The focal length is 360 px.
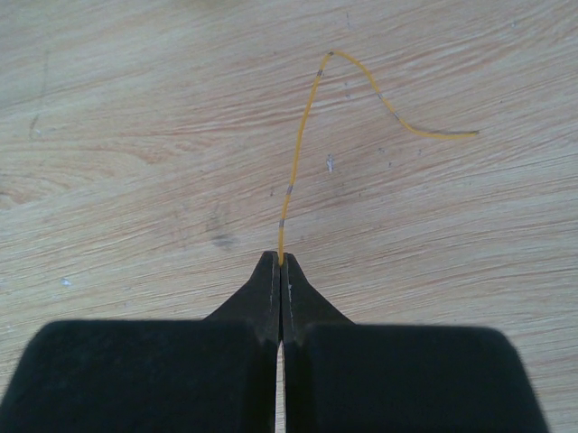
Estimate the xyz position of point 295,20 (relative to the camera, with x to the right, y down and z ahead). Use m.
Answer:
(0.000, -0.118, 0.207)

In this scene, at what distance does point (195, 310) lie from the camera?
0.199 m

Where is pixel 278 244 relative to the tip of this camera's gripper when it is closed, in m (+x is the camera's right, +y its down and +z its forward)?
(-0.004, -0.003, 0.048)

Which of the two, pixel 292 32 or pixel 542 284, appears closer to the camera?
pixel 542 284

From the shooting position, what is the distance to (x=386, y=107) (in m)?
0.196

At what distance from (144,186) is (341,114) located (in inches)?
4.92

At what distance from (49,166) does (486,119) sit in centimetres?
26.3

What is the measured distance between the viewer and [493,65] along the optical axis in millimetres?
190

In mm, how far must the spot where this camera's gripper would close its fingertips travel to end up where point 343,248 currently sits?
53

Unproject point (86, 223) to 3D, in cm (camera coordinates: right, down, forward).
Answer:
(-12.9, 0.3, 21.3)

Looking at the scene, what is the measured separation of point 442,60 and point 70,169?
23.2cm

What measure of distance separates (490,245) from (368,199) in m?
0.067

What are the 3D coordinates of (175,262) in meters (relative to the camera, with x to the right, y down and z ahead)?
(-0.070, 0.026, 0.203)

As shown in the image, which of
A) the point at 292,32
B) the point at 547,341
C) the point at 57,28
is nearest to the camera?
the point at 547,341

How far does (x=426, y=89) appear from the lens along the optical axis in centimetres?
19.4

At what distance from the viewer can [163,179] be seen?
209 millimetres

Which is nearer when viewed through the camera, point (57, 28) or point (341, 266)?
point (341, 266)

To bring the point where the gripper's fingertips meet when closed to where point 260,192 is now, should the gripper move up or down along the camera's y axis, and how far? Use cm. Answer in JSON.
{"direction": "up", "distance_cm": 3.3}

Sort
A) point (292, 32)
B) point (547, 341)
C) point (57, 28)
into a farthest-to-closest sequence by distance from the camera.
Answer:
1. point (57, 28)
2. point (292, 32)
3. point (547, 341)

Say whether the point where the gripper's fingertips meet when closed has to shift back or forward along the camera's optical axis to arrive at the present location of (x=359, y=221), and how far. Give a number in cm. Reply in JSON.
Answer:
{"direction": "forward", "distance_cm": 4.3}

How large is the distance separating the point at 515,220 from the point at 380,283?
0.077m

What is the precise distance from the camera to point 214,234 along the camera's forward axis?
202 millimetres

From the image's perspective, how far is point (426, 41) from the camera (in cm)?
19.6

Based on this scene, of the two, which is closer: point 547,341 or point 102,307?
point 547,341

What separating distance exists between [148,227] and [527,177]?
0.697 ft

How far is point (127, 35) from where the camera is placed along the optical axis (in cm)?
22.1

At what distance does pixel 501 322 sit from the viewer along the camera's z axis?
0.583 ft
